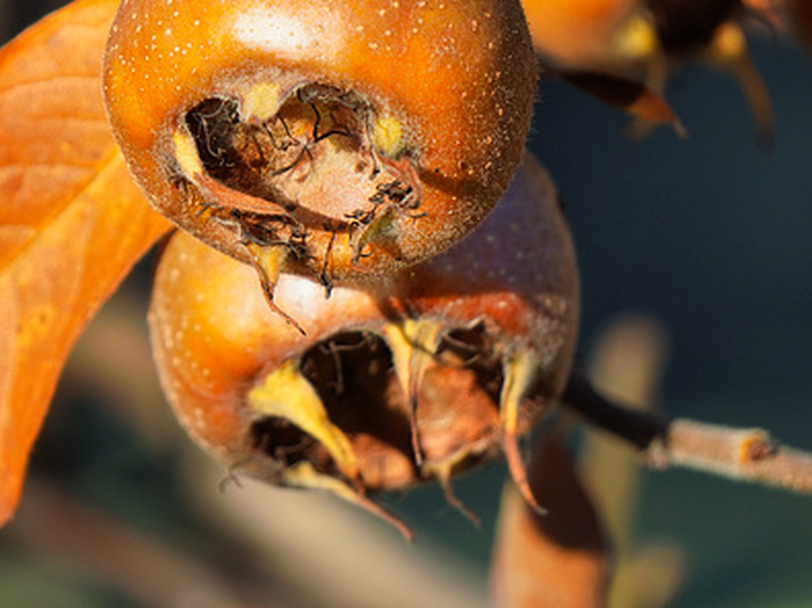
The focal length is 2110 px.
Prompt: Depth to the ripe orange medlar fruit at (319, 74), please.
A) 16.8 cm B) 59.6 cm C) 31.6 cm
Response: A)

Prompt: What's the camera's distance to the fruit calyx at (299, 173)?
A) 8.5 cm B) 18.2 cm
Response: B)

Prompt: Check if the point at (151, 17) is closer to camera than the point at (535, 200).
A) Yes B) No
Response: A)

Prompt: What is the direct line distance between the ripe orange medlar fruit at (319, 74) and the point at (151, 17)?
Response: 1.5 cm

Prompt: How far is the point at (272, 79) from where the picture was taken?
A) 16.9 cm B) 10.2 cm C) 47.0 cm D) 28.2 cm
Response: A)

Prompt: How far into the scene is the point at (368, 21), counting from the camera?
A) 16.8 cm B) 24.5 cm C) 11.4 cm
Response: A)

